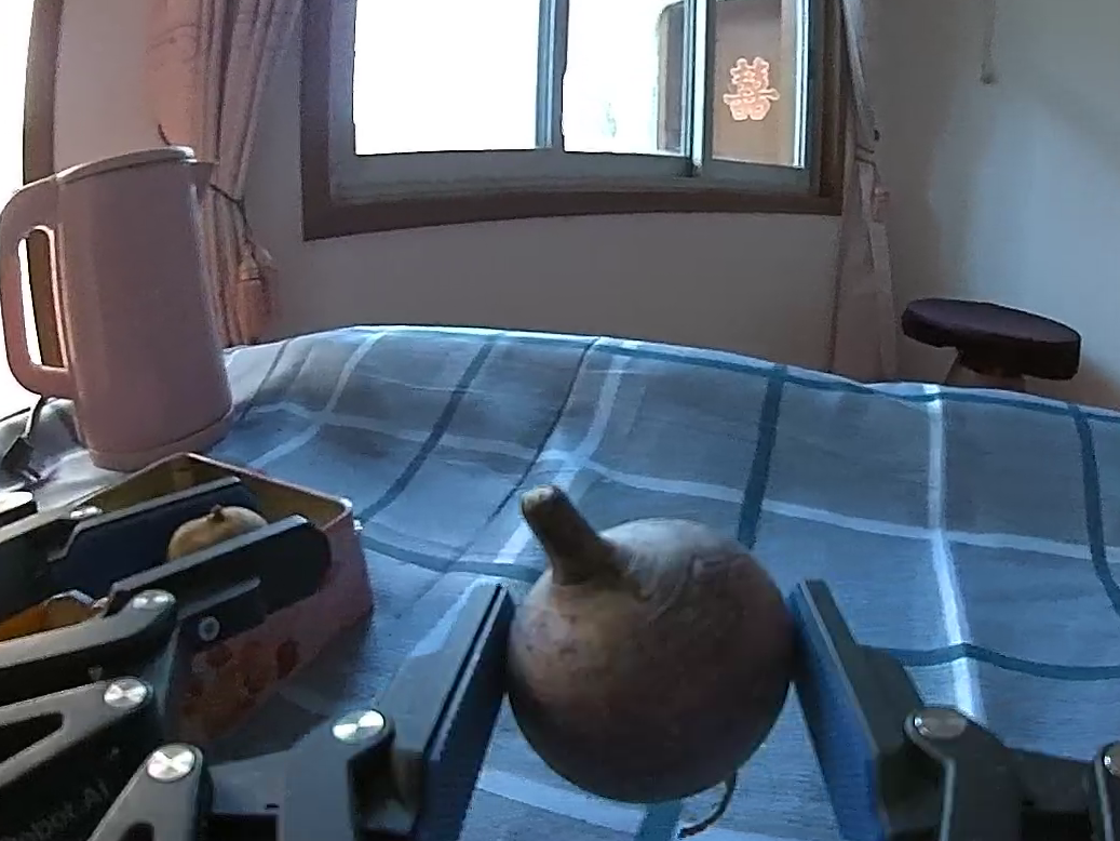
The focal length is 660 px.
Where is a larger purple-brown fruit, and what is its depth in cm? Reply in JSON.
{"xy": [655, 641], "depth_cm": 8.9}
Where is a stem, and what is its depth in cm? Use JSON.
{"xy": [577, 554], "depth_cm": 9.6}
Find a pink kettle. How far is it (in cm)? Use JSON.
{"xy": [145, 368], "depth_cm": 37.3}
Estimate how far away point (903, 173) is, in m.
2.338
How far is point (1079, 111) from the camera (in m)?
1.755
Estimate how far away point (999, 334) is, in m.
1.763
